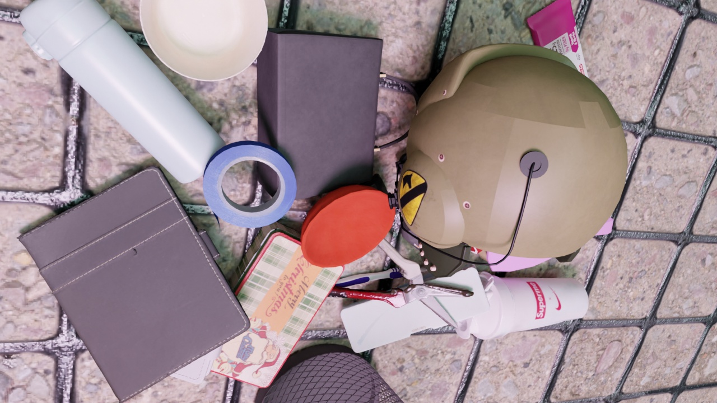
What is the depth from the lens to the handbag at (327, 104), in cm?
59.4
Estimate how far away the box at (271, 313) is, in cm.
65.6
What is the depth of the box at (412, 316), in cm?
70.5
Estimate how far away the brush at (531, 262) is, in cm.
78.9
